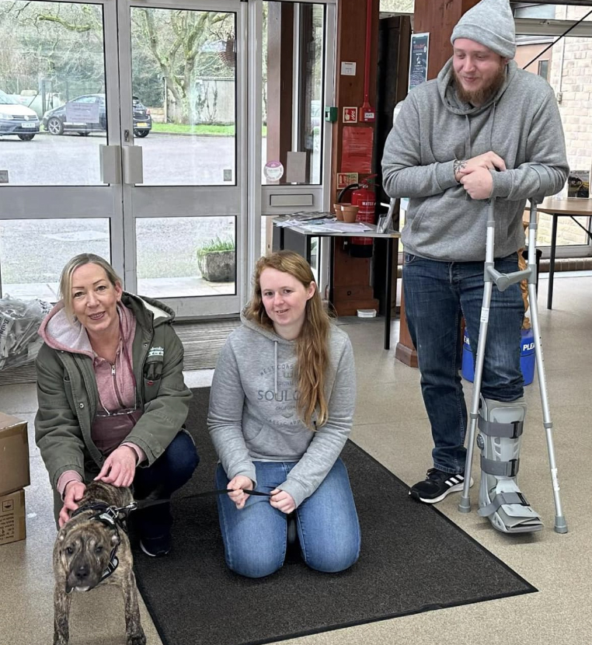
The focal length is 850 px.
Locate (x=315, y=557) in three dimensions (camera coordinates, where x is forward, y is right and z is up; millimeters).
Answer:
(2451, 57, -678)

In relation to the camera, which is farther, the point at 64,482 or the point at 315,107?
the point at 315,107

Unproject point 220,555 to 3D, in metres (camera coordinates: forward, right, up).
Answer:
(2.58, -0.23, -0.71)

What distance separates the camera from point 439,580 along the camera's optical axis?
2445 mm

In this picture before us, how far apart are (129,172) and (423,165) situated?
285 cm

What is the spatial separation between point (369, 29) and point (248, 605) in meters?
4.10

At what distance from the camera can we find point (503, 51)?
2475mm

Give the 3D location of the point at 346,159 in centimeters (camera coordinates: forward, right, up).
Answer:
(556, 33, 107)

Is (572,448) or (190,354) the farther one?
(190,354)

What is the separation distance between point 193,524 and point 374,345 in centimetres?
246

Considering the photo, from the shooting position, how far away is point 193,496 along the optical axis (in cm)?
238

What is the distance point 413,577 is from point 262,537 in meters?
0.46

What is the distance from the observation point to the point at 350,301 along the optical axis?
5754 millimetres

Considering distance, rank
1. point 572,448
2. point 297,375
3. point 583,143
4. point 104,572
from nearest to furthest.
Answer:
point 104,572 < point 297,375 < point 572,448 < point 583,143

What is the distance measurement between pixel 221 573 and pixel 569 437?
1.81 meters

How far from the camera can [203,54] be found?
529 cm

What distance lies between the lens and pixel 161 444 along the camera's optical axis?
2.39m

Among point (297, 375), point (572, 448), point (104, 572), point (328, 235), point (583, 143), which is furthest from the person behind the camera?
point (583, 143)

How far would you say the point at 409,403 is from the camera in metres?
4.04

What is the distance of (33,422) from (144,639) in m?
1.92

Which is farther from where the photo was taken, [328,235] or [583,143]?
[583,143]

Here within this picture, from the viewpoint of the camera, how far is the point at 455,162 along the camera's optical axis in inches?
103

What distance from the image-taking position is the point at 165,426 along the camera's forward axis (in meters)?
2.41
